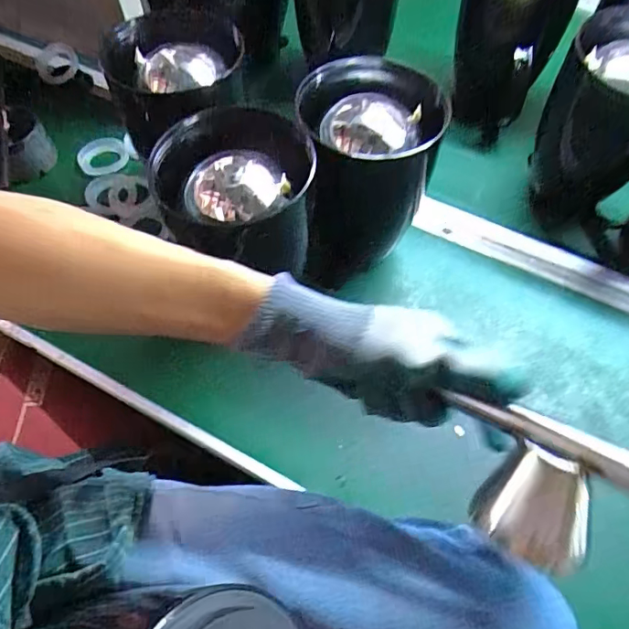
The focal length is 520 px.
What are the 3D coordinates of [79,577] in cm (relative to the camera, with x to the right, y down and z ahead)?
(-14.7, 16.5, 32.4)

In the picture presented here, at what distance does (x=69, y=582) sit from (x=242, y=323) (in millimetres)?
200

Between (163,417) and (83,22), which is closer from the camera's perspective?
(163,417)

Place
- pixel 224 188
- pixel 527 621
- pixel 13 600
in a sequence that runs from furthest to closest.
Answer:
pixel 224 188 → pixel 13 600 → pixel 527 621

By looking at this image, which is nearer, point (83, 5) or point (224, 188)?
point (224, 188)

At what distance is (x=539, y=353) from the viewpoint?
20.79 inches

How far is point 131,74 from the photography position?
0.497m

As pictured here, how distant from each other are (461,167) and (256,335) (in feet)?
1.676

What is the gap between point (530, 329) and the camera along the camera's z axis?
0.541m

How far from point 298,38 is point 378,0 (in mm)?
128

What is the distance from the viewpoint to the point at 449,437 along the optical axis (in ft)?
1.618

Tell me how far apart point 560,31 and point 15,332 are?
0.687 meters

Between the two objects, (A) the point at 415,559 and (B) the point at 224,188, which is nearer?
(A) the point at 415,559

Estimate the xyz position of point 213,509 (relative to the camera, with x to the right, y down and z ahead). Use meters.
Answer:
(-0.072, 0.138, 0.366)

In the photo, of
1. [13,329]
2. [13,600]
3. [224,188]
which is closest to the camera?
[13,600]

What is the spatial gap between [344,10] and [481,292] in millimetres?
399

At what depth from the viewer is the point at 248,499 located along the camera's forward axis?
371 mm

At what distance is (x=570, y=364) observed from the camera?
52.1 centimetres

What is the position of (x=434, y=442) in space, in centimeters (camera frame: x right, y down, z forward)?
(11.6, 12.4, 49.6)

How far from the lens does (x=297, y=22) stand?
2.285 ft

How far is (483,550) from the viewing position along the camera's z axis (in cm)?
31.8

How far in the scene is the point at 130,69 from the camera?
0.488 m

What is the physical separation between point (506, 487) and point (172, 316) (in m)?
0.211
